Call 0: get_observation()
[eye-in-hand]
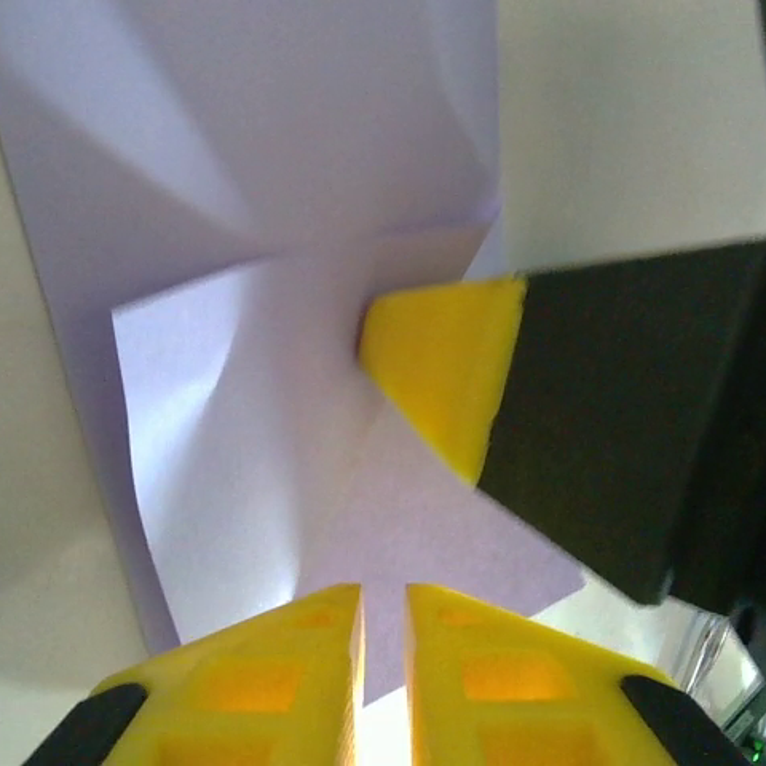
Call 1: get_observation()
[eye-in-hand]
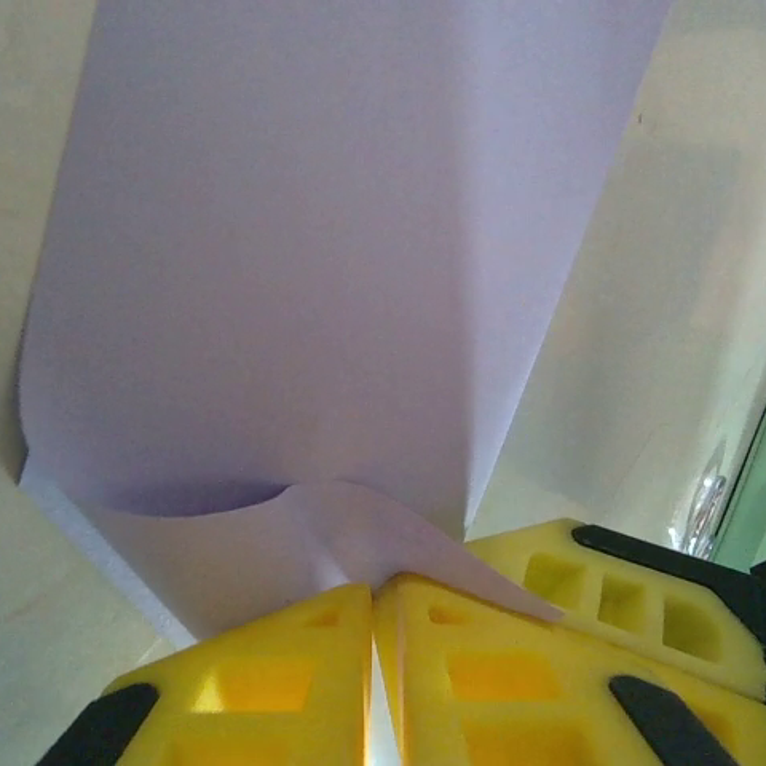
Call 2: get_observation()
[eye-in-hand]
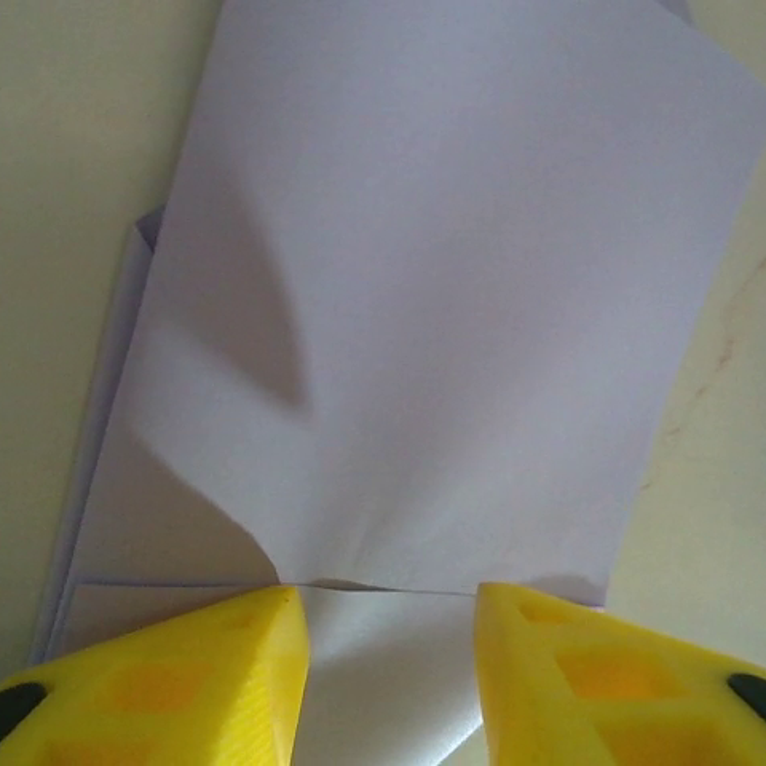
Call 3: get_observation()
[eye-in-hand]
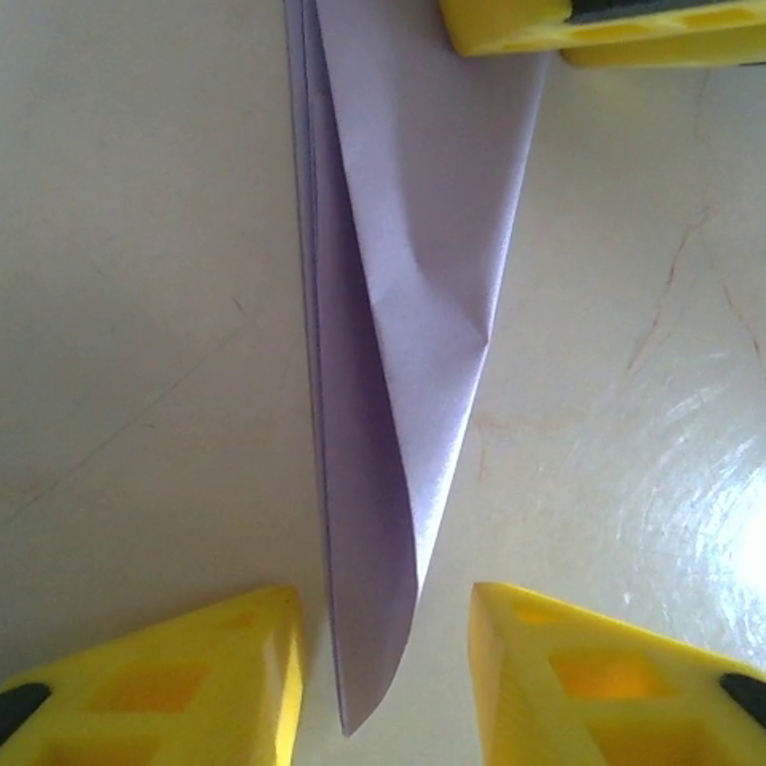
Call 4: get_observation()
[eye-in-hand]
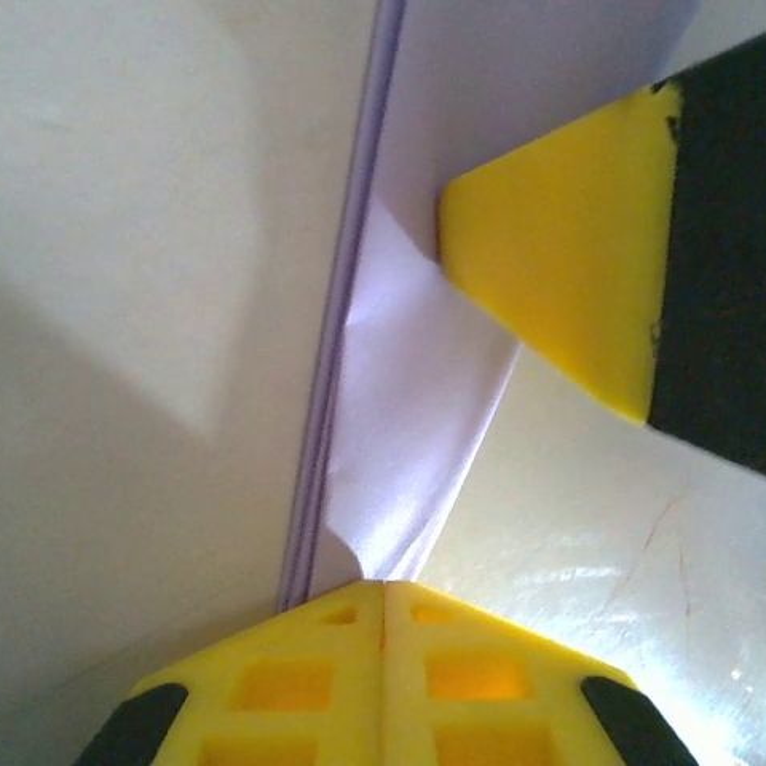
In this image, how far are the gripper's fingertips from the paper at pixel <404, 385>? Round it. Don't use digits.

Three centimetres

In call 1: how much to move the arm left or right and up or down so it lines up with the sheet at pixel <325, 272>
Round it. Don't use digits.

Left one centimetre and up five centimetres

